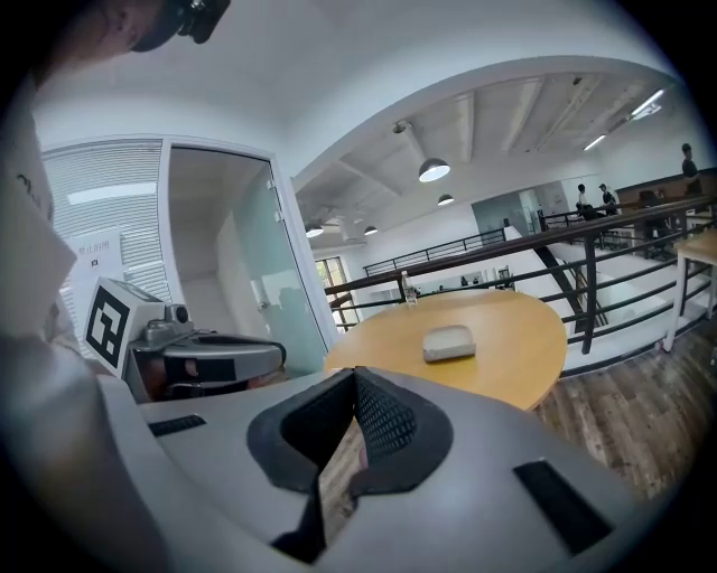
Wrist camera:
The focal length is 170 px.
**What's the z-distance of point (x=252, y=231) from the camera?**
Approx. 1.50 m.

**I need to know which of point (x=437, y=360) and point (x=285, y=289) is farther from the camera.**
Point (x=285, y=289).

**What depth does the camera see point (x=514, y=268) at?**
Approx. 4.19 m.

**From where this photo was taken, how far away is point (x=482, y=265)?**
Approx. 5.15 m.

